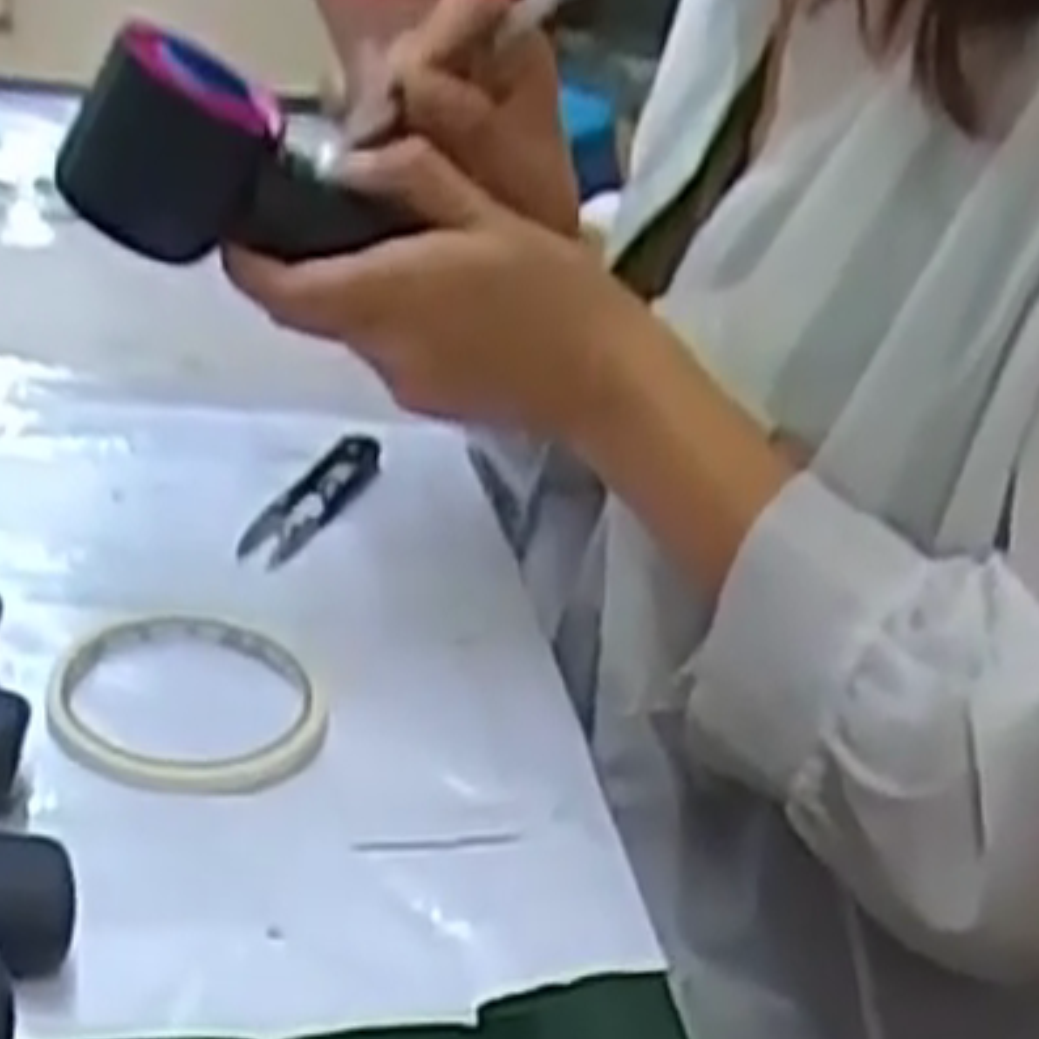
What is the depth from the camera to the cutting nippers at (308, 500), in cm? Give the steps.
Edges: (243, 561), (374, 437)
Physical span across the line of sight ≈ 6.9 cm
Span in pixels = √((374 - 243)² + (561 - 437)²) = 180 px
Focal length ≈ 1940 px
Distance = focal length · physical span / span in pixels = 1940 · 6.9 / 180 = 74.4 cm
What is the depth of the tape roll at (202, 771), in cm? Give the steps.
Edges: (46, 690), (326, 716)
Physical span across the line of sight ≈ 8.8 cm
Span in pixels = √((326 - 46)² + (716 - 690)²) = 281 px
Distance = focal length · physical span / span in pixels = 1940 · 8.8 / 281 = 60.8 cm
